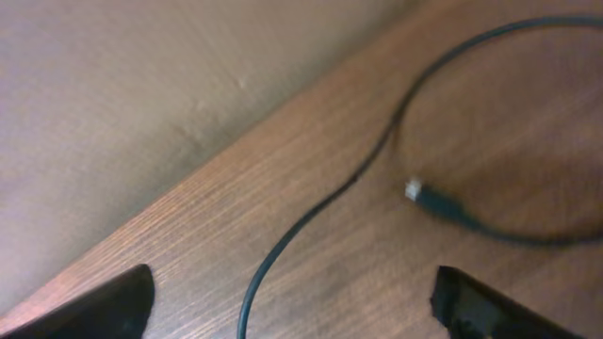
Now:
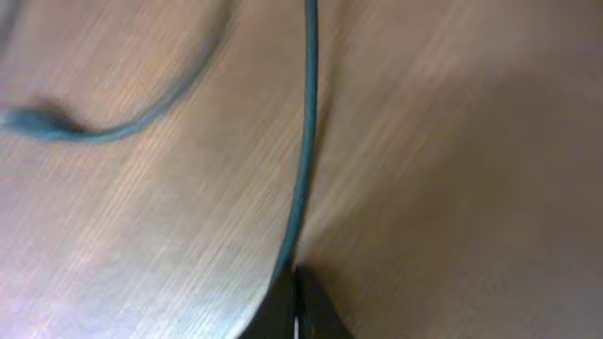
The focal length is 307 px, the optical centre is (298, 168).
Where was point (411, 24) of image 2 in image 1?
out of view
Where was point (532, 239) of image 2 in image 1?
out of view
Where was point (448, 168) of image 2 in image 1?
out of view
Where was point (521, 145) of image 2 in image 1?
out of view
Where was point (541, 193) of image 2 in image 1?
out of view
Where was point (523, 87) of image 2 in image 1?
out of view
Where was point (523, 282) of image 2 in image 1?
out of view
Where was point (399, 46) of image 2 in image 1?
out of view
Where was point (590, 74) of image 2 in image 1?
out of view
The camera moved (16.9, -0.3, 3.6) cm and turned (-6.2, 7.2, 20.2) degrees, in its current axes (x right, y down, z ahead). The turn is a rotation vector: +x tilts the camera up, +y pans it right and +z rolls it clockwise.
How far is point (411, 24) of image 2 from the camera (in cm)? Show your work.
Same point in image 1: out of view, so can't triangulate
Depth by eye ~ 9.8 cm
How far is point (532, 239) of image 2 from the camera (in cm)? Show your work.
Same point in image 1: out of view, so can't triangulate
Depth by eye ~ 7.9 cm
